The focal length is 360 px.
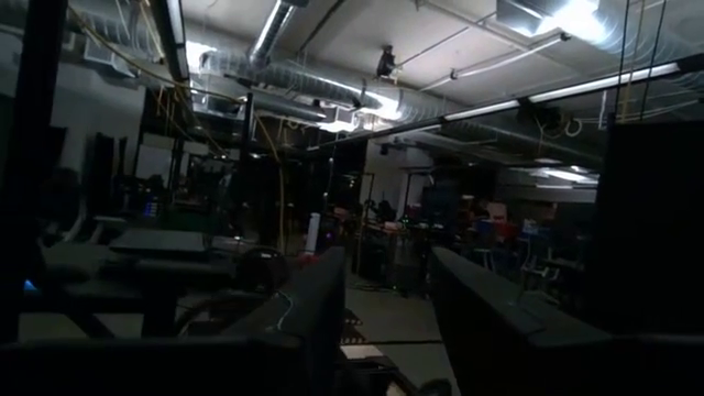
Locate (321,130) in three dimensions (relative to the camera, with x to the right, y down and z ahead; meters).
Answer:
(-0.559, -1.151, 6.004)

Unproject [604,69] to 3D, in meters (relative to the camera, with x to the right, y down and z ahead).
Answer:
(2.494, -1.293, 3.542)

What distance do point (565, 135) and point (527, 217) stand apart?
4.314 feet

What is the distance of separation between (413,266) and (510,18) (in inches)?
136.73

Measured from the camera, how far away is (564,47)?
3359 millimetres

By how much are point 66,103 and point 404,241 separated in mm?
4677

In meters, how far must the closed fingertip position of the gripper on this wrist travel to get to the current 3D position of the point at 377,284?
5.243

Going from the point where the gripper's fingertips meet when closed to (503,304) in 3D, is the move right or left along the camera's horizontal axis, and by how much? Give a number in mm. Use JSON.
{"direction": "right", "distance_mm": 18}

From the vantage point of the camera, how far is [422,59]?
428.3cm

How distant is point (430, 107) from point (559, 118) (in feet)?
6.147

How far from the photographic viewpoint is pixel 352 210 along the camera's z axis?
583.4cm

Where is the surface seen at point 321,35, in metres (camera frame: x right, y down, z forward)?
(-0.388, -1.898, 4.143)

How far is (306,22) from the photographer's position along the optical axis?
3.897 meters

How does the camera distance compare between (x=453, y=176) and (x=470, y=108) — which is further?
(x=453, y=176)

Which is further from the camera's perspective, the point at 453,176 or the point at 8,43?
the point at 453,176

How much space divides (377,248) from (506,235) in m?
1.955

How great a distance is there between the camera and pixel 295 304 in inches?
2.73

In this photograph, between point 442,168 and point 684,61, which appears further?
point 442,168

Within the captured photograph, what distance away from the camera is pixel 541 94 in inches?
120.50

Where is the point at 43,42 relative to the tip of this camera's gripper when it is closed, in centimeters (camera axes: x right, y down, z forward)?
(-47.9, -25.4, 42.4)

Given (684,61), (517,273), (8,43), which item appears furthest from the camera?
(517,273)

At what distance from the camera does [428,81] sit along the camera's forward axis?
4.816 meters

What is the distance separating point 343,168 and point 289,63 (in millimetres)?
1957

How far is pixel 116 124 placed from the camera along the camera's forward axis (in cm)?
452.7

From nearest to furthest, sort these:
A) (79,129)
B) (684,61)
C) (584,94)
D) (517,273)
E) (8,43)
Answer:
(684,61), (584,94), (8,43), (79,129), (517,273)

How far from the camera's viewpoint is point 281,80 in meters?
4.688

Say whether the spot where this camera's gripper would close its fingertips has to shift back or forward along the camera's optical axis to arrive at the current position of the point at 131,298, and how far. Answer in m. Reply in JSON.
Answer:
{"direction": "forward", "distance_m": 0.829}
